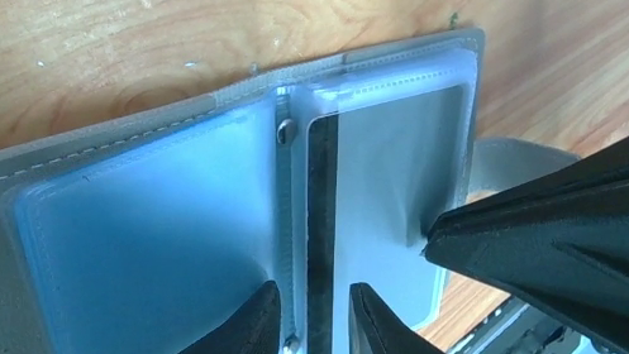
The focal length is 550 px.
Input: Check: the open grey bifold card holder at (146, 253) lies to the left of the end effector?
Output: yes
